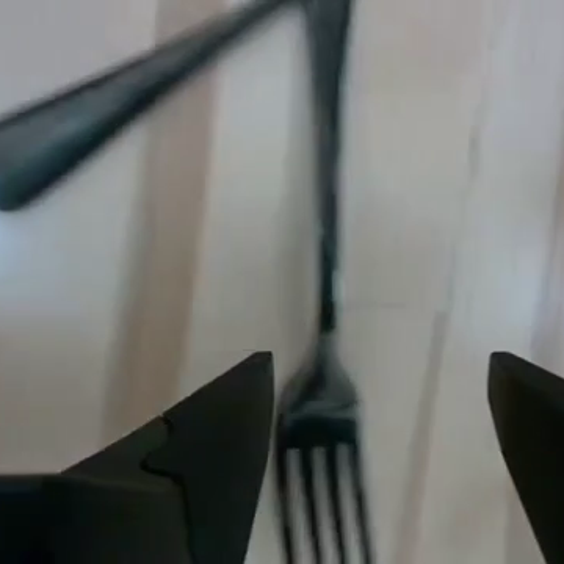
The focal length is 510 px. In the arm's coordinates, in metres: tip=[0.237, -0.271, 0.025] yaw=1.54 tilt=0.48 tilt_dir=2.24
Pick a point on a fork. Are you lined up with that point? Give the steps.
Fork: at (318, 428)
Going straight down, the gripper lands at: (335, 354)
Offset right in the image ≈ -0.005 m
Offset up in the image ≈ -0.019 m
Image right, in the arm's axes = (cos(yaw), sin(yaw)) = (cos(1.54), sin(1.54)) = (0.031, 1.000)
Image up, in the arm's axes = (-sin(yaw), cos(yaw)) = (-1.000, 0.031)
Move = offset right · image right + offset up · image up = -0.005 · (0.031, 1.000) + (-0.019) · (-1.000, 0.031) = (0.019, -0.006) m
New position = tip + move = (0.237, -0.271) + (0.019, -0.006) = (0.256, -0.277) m
Distance to move = √(0.019² + (-0.006)²) = 0.01992 m
Lined up (within 0.02 m)? 0.01992 < 0.02, so yes
